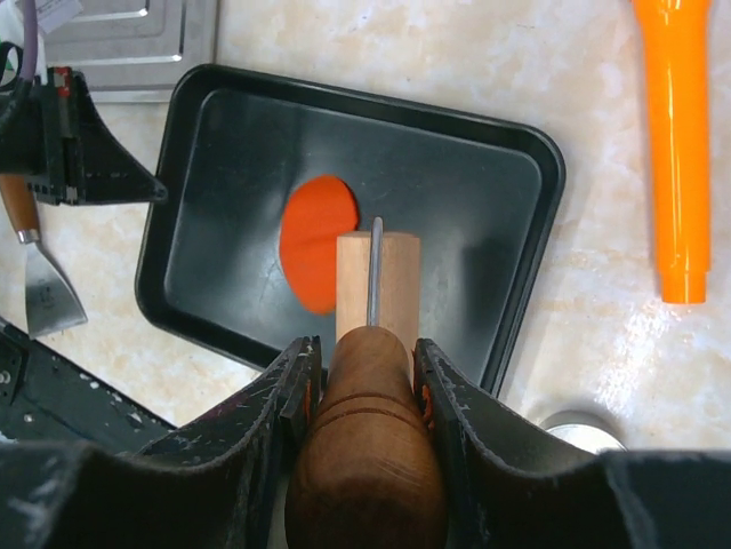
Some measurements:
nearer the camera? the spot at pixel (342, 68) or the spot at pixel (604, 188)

spot at pixel (604, 188)

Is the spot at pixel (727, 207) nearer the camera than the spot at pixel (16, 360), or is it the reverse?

spot at pixel (727, 207)

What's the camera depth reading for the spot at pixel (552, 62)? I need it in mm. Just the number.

353

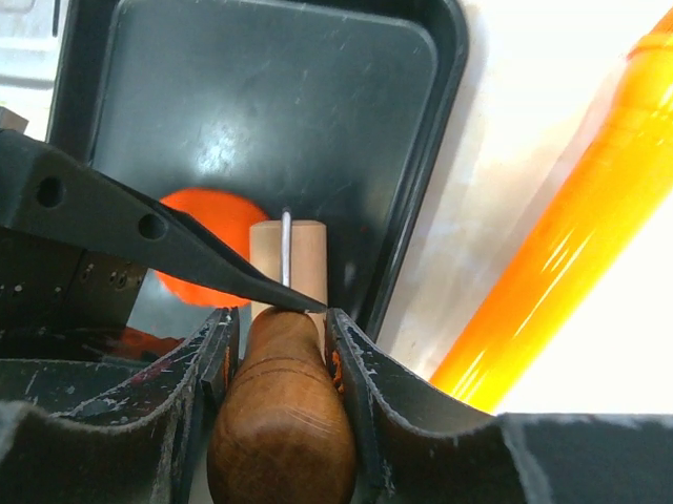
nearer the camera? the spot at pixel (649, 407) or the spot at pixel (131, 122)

spot at pixel (649, 407)

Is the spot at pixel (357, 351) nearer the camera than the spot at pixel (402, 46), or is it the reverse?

spot at pixel (357, 351)

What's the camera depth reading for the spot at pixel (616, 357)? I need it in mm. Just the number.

225

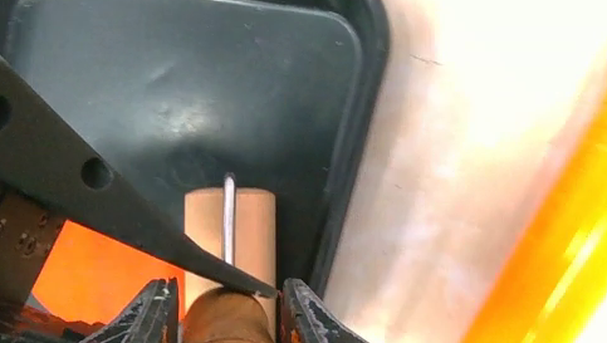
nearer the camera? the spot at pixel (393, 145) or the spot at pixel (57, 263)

spot at pixel (393, 145)

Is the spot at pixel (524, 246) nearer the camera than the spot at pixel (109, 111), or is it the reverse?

spot at pixel (524, 246)

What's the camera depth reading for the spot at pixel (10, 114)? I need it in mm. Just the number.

108

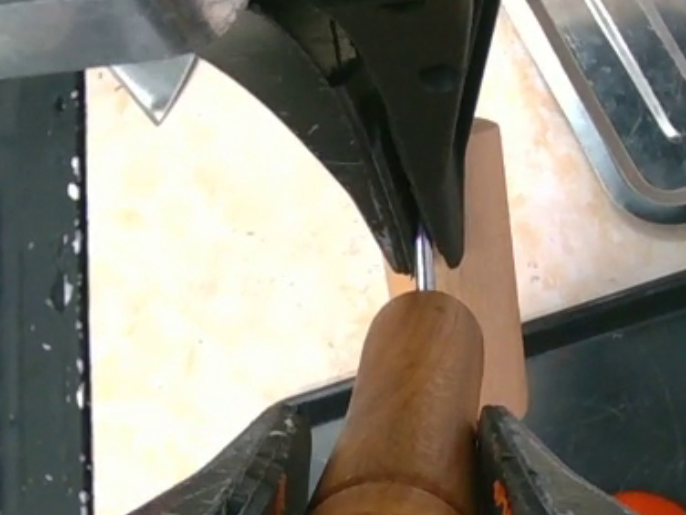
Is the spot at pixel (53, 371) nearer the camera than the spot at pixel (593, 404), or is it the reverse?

spot at pixel (593, 404)

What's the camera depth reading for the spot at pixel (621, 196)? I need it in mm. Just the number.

392

